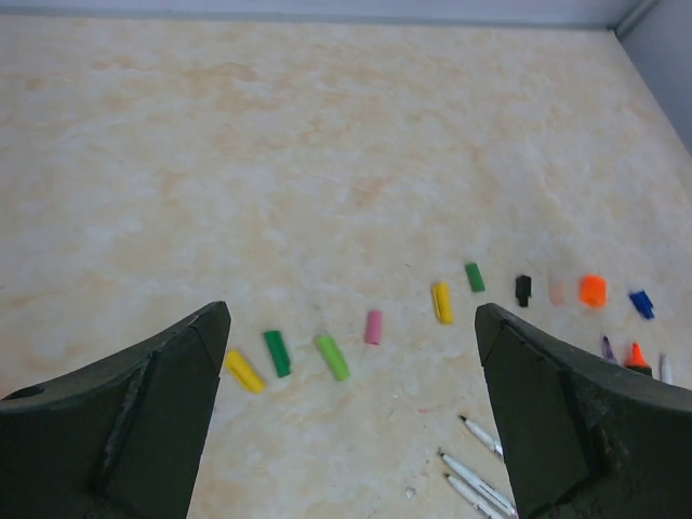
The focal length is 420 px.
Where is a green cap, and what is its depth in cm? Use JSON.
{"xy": [328, 346], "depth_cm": 37.1}
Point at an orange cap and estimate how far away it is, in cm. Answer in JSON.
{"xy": [595, 287], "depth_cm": 47.6}
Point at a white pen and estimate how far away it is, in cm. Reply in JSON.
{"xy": [477, 502], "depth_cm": 35.7}
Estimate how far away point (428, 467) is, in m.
0.363
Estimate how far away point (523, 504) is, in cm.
10.8
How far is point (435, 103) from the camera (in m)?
0.540
